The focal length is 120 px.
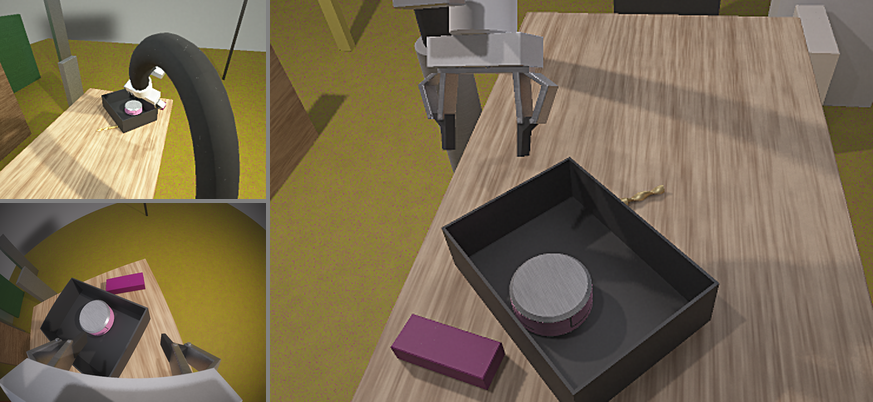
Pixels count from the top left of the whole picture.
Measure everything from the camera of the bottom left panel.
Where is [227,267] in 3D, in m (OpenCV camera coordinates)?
(1.278, -0.469, 1.214)

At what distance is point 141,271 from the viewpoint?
0.343m

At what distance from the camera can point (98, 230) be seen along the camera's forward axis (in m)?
2.267

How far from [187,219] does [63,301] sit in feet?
8.866

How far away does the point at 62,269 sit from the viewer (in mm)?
1901

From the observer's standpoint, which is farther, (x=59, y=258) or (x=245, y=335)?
(x=59, y=258)

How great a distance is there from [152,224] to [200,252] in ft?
3.612

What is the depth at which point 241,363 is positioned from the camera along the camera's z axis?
72.7cm

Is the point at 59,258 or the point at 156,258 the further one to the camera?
the point at 59,258

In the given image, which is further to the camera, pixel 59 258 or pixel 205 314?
pixel 59 258

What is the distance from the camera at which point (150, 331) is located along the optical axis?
261mm

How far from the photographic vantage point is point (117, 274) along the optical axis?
35.8cm

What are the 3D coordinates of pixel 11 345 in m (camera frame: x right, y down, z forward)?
(-1.328, 0.476, 0.761)

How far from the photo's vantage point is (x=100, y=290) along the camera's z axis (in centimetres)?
26.1

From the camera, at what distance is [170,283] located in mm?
1284

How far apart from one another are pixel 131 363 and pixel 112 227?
2.659 meters

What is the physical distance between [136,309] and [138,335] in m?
0.056
